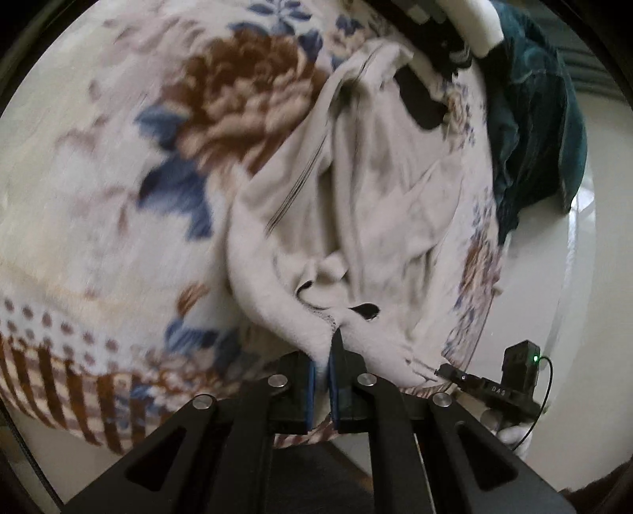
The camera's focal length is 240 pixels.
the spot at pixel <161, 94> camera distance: 98 mm
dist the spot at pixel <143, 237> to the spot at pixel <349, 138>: 154 mm
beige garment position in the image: <356, 221>
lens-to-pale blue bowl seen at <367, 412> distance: no pale blue bowl in this image
